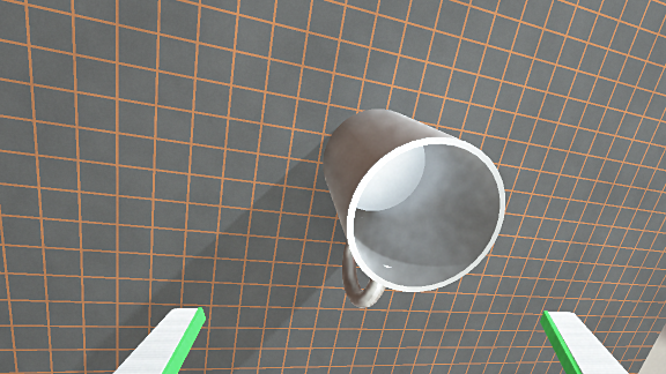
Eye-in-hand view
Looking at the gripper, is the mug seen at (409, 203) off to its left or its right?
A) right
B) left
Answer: A
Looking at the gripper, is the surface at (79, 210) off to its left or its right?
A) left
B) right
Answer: A
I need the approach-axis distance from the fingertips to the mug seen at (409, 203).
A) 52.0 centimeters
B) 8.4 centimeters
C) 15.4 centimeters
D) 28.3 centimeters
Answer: C
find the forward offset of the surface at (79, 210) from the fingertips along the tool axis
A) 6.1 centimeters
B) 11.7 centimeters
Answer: B
